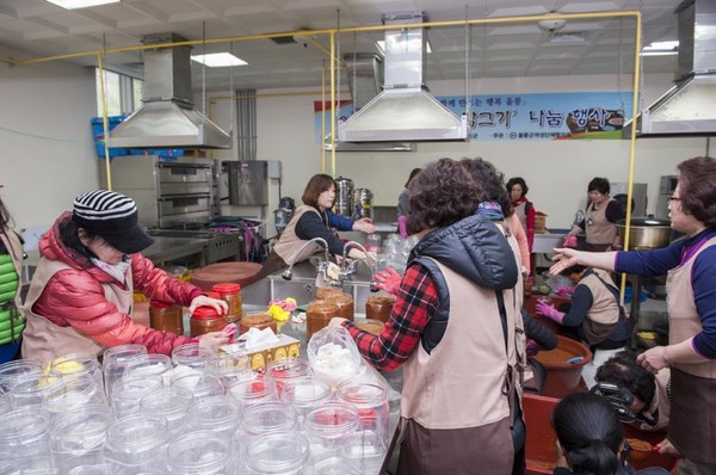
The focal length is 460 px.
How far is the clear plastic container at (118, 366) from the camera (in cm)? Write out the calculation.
Edges: (144, 346), (105, 394)
Real size ≈ 18.6 cm
Size in pixels = √((144 - 105)² + (394 - 346)²) = 62 px
Distance = focal length · real size / size in pixels = 460 · 18.6 / 62 = 138.0 cm
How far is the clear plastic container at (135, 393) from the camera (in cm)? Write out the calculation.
Edges: (112, 386), (163, 386)
Real size ≈ 13.3 cm
Size in pixels = 163 - 112 = 51 px
Distance = focal length · real size / size in pixels = 460 · 13.3 / 51 = 120.0 cm
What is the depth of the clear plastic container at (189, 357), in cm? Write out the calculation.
Edges: (171, 351), (211, 357)
Real size ≈ 12.7 cm
Size in pixels = √((211 - 171)² + (357 - 351)²) = 40 px
Distance = focal length · real size / size in pixels = 460 · 12.7 / 40 = 146.1 cm
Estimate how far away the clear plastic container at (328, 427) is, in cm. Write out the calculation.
Edges: (303, 425), (359, 425)
Real size ≈ 13.4 cm
Size in pixels = 359 - 303 = 56 px
Distance = focal length · real size / size in pixels = 460 · 13.4 / 56 = 110.1 cm
